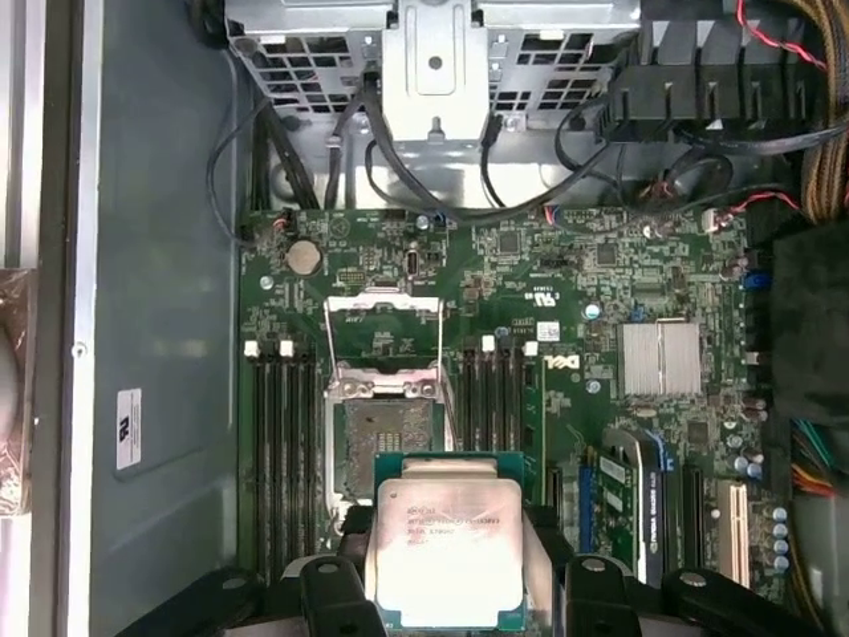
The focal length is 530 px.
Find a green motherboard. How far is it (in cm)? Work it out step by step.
Position in the image: (547, 341)
Opposite edges: (239, 398), (741, 404)
Span in the image = sqrt((741 - 239)**2 + (404 - 398)**2) = 502 px
Physical span ~ 29.8 cm
Distance from the camera = focal length * physical span / span in the image = 530 * 29.8 / 502 = 31.5 cm
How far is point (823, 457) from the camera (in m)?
0.271
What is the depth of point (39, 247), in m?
0.168
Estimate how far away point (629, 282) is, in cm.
31.3
